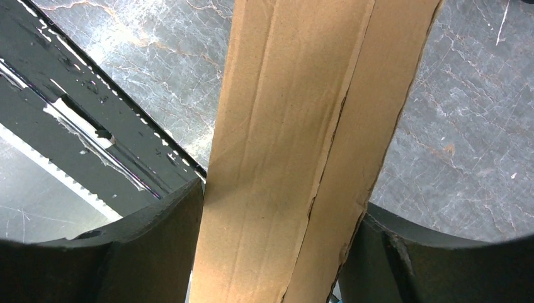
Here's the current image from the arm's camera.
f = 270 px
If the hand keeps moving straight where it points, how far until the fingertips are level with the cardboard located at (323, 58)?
0.9 inches.
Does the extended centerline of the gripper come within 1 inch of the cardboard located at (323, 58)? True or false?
False.
